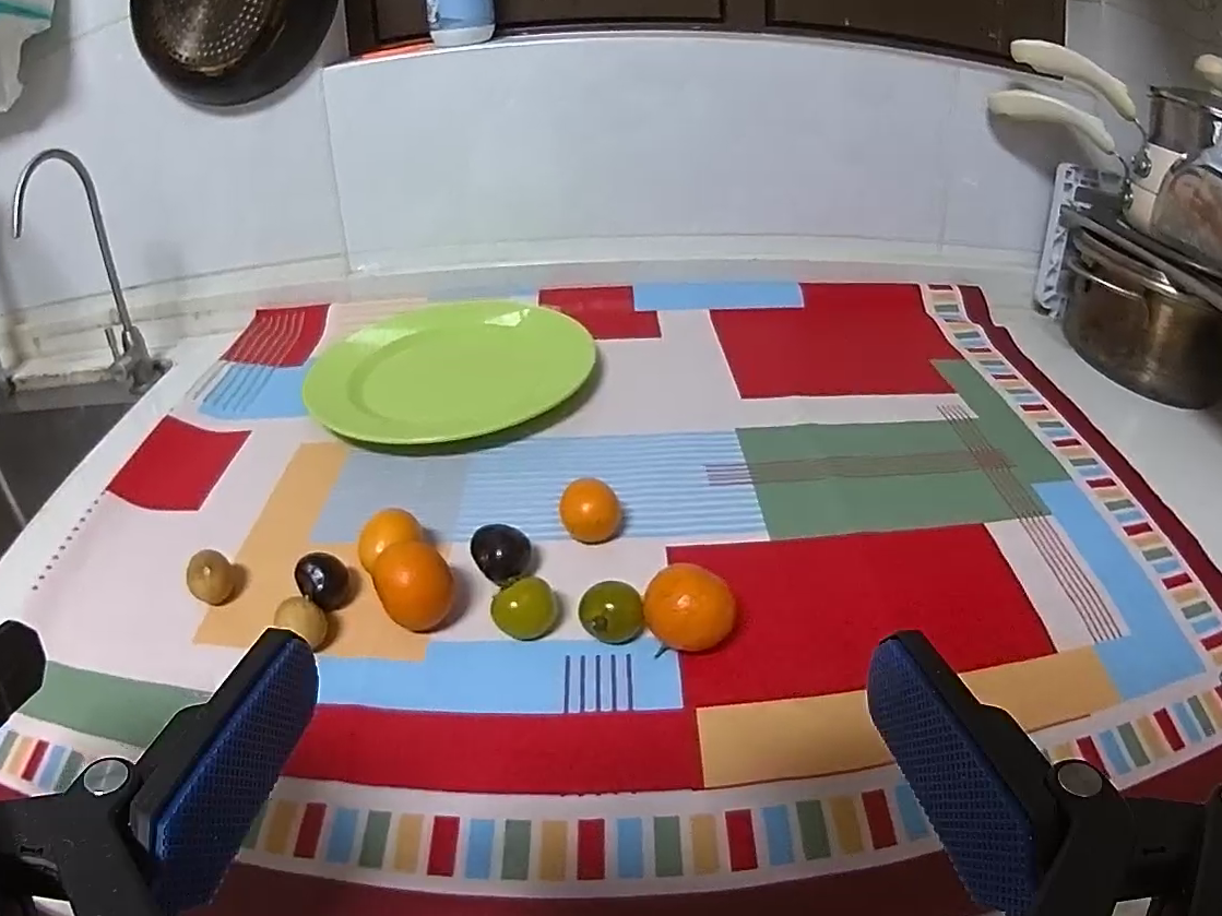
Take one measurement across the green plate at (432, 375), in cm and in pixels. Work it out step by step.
True size ≈ 21.7 cm
Opposite edges: (302, 395), (594, 348)
Apparent size = √((594 − 302)² + (395 − 348)²) = 296 px
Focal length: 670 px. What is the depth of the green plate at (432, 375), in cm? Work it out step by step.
Depth = focal length × true size ÷ apparent size = 670 × 21.7 ÷ 296 = 49.1 cm
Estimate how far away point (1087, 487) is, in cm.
35.5
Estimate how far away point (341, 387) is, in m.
0.476
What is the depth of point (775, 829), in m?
0.207
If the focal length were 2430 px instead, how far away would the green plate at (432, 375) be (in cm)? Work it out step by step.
Depth = focal length × true size ÷ apparent size = 2430 × 21.7 ÷ 296 = 178.1 cm
